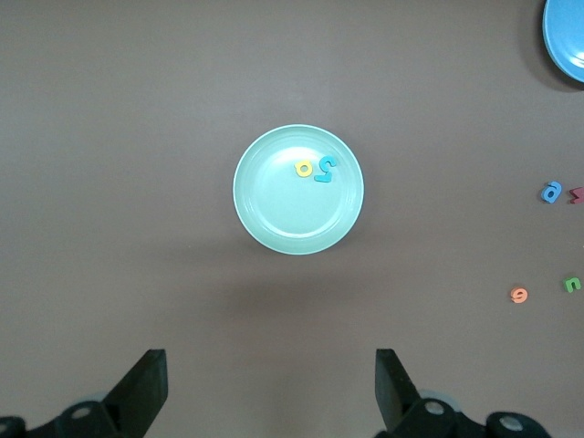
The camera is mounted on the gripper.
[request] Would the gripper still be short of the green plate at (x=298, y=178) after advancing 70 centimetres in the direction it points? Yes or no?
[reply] No.
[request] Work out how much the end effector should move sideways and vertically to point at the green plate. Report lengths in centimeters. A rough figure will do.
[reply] Right: 2 centimetres; up: 10 centimetres.
